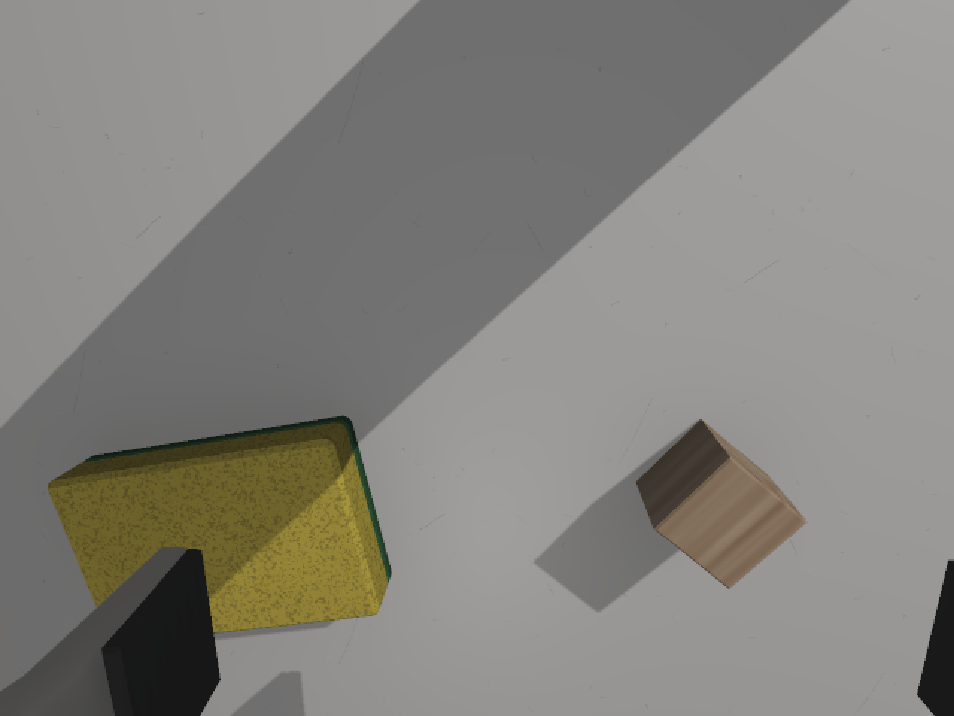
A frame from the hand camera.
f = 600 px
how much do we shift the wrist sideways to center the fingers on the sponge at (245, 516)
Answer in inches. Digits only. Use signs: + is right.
-4.0
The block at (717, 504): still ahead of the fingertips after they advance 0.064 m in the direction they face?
Yes.
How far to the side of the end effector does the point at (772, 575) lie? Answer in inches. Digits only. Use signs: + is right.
3.9
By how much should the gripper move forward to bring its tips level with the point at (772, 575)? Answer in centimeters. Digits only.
13.1
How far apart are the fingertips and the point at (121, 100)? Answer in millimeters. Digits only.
220
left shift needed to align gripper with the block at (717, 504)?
No.
